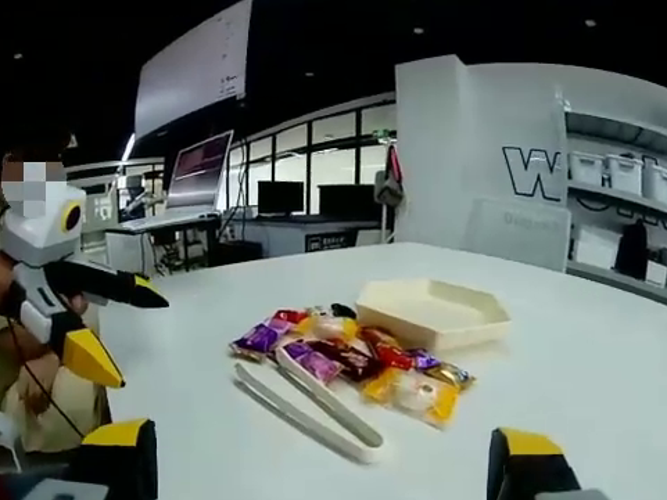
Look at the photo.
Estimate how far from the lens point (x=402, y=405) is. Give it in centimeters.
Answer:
19.7 cm.
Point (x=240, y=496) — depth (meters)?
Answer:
0.111 m.
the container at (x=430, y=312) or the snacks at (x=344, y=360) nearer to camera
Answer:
The snacks.
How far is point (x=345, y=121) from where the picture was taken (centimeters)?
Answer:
396.6 cm.
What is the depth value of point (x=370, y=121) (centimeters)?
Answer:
372.0 cm.
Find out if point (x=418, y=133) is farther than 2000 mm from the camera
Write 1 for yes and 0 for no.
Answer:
1
